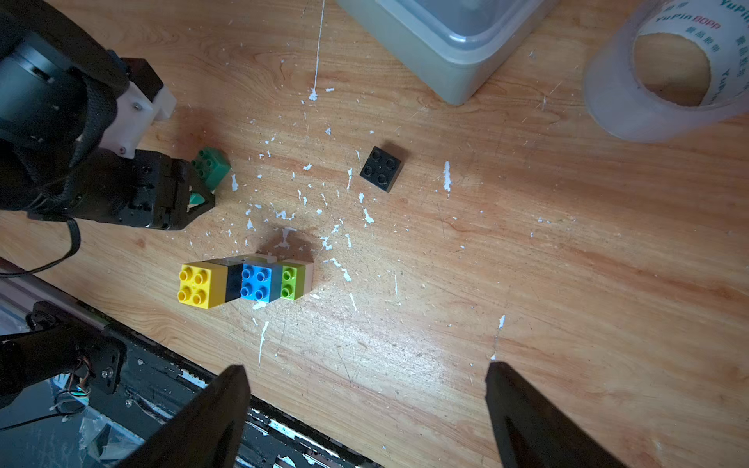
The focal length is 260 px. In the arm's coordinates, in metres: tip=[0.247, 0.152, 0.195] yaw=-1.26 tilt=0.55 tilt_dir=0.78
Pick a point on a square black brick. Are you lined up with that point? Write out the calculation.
Square black brick: pixel (380, 169)
Spot straight below the gripper: (415, 284)
Error right in the picture ≈ -0.032 m
Error up in the picture ≈ 0.108 m
Picture right, in the arm's axes = (cos(yaw), sin(yaw)) = (cos(-1.26), sin(-1.26)) = (0.306, -0.952)
Picture up, in the arm's axes = (-sin(yaw), cos(yaw)) = (0.952, 0.306)
Move = error right × picture right + error up × picture up = -0.032 × (0.306, -0.952) + 0.108 × (0.952, 0.306) = (0.093, 0.064) m
Target = tip + move = (0.247, 0.152) + (0.093, 0.064) = (0.340, 0.216) m
Distance to move = √(0.093² + 0.064²) = 0.113 m
Lined up (within 0.02 m)? 0.113 ≥ 0.02, so no
